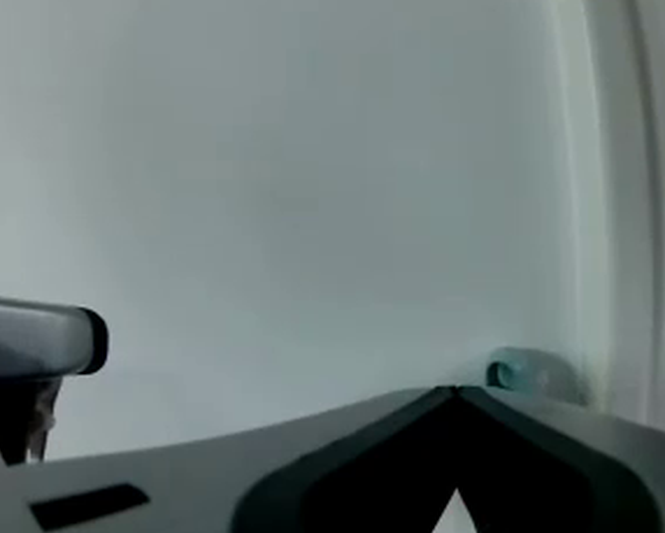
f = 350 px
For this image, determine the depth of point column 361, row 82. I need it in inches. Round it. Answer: About 6 inches
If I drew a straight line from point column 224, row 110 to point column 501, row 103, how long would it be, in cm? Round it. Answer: About 14 centimetres
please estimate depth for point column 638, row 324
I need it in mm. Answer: About 110 millimetres
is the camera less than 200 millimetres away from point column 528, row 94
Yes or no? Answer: Yes
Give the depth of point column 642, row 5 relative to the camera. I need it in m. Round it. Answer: About 0.08 metres
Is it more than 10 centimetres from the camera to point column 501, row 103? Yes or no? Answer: Yes
